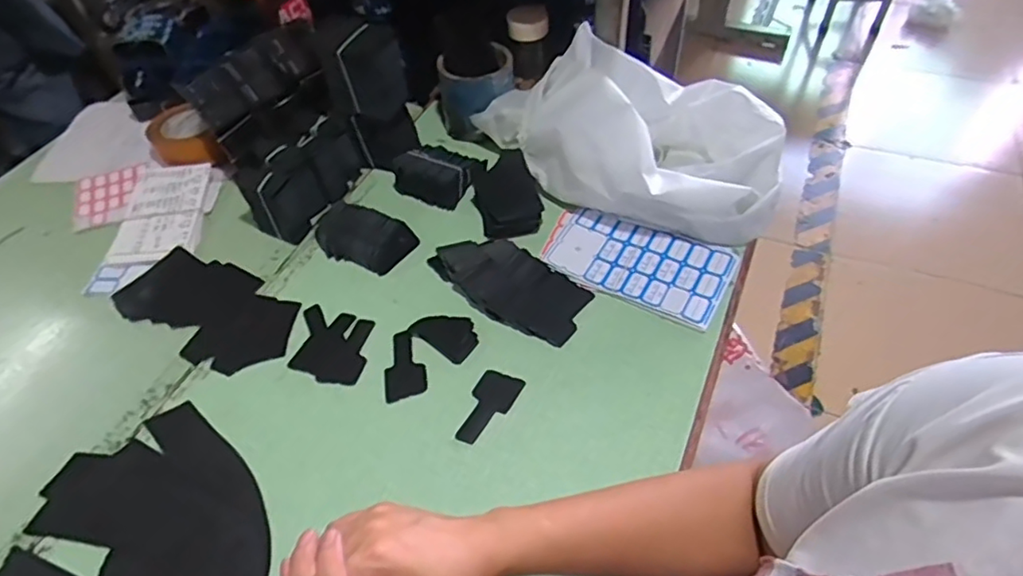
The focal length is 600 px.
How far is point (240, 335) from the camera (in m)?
0.705
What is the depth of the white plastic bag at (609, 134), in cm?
79.5
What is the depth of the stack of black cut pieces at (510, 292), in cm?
71.9
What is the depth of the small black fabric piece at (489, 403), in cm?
62.8
